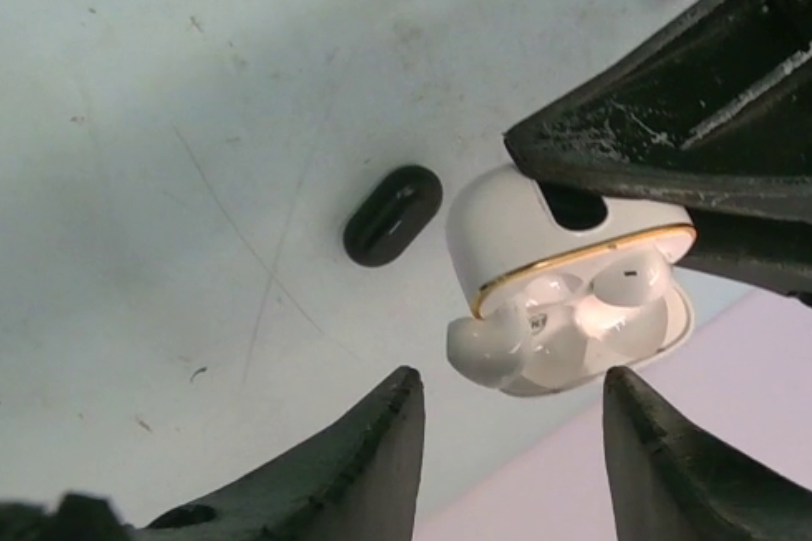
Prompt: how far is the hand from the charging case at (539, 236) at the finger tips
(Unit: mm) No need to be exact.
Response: roughly 29 millimetres

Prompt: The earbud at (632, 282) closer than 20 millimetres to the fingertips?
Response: nope

